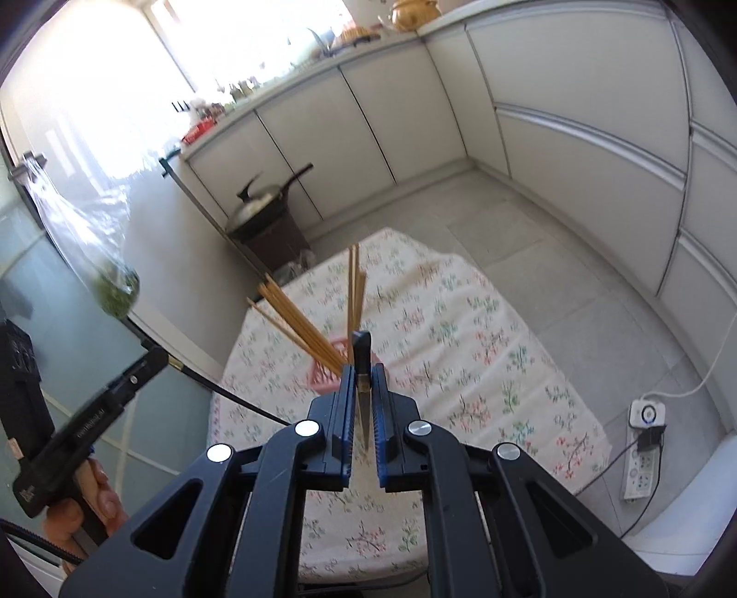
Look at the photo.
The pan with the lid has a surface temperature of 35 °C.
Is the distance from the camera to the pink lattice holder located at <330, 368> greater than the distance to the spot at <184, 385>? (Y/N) N
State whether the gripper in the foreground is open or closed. The gripper is closed around a thin object.
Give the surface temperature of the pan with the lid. 35 °C
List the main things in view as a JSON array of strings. ["floral tablecloth", "basket holding wooden sticks", "pan with a lid", "cabinets", "power strip", "hanging clear plastic bag", "hand holding a black device", "tiled floor"]
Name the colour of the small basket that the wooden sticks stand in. The basket is pink.
